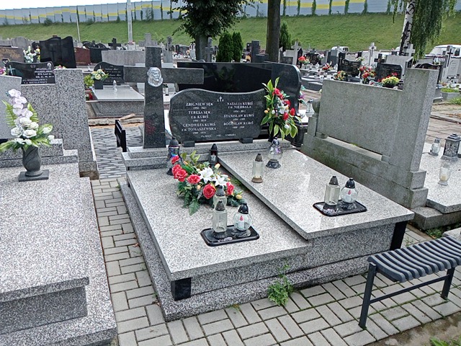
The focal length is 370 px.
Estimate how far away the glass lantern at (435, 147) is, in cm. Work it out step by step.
Opposite edges: (438, 137), (433, 155)
True size ≈ 27.4 cm
Apparent size = √((438 - 433)² + (155 - 137)²) = 19 px
Depth = focal length · true size / apparent size = 370 · 27.4 / 19 = 533.6 cm
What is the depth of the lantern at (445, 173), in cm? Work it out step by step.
Opposite edges: (447, 161), (443, 185)
True size ≈ 28.6 cm
Apparent size = √((447 - 443)² + (185 - 161)²) = 24 px
Depth = focal length · true size / apparent size = 370 · 28.6 / 24 = 440.9 cm
